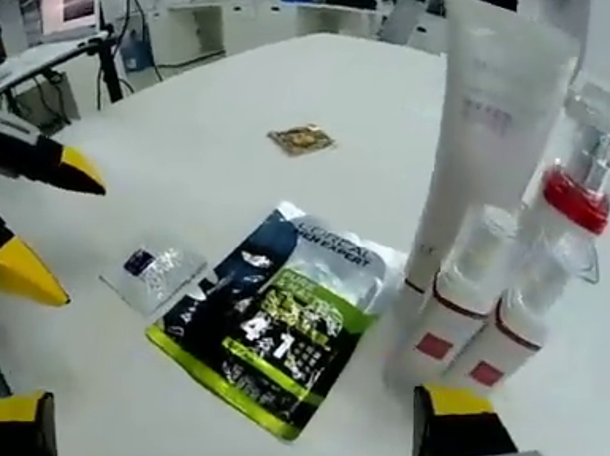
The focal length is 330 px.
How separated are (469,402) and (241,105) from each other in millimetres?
481

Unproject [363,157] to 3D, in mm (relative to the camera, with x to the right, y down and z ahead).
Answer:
(67, -78, 368)

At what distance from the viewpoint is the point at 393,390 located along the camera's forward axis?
6.95 inches

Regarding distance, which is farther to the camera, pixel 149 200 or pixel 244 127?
pixel 244 127

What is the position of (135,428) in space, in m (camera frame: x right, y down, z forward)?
(-0.089, 0.113, 0.144)

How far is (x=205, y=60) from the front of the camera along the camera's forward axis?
3230 mm

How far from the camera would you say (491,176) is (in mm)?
134

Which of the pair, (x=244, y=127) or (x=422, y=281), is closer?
(x=422, y=281)

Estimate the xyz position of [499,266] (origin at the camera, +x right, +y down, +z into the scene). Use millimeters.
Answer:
(75, 13, 111)

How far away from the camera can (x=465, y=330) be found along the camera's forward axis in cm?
12.8

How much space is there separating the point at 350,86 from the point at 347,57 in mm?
247

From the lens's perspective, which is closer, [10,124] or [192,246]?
[10,124]

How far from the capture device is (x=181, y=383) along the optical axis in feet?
0.557

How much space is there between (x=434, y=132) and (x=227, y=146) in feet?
0.941

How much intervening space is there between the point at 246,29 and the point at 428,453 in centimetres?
302.7

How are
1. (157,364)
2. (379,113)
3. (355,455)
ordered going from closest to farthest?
(355,455) < (157,364) < (379,113)

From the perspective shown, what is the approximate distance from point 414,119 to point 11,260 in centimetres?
49.7

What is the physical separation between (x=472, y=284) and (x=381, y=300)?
0.360 ft

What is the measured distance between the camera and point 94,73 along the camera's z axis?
161.4cm

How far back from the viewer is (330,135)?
0.405 metres

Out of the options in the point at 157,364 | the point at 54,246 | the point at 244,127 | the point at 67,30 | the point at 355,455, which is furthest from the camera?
the point at 67,30

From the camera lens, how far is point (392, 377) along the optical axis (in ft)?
0.583

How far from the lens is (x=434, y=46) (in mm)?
1900
